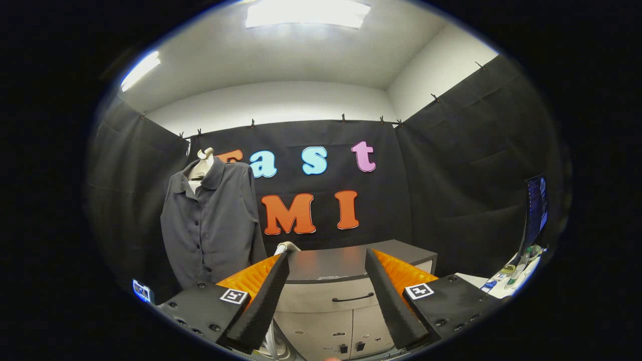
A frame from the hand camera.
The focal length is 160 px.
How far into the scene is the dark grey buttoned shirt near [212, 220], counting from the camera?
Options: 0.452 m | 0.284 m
0.452 m

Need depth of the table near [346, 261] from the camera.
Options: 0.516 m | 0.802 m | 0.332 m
0.516 m

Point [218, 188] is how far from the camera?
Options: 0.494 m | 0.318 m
0.494 m

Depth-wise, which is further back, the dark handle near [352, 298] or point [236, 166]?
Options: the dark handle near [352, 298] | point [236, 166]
point [236, 166]

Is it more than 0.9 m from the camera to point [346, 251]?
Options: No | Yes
No

